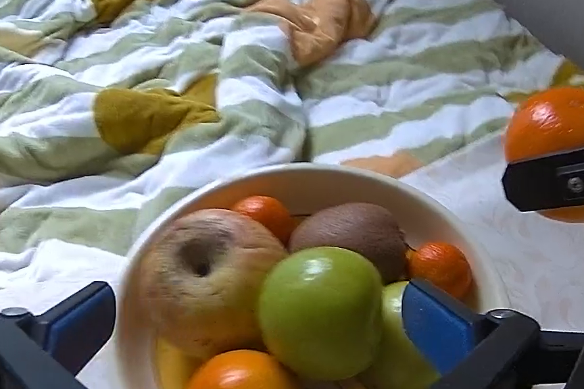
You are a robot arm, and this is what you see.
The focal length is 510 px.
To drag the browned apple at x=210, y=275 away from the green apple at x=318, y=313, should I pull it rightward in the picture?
no

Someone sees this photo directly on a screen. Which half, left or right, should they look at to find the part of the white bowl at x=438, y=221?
right

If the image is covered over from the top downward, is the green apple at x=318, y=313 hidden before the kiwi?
no

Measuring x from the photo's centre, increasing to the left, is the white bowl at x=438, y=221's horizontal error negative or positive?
negative

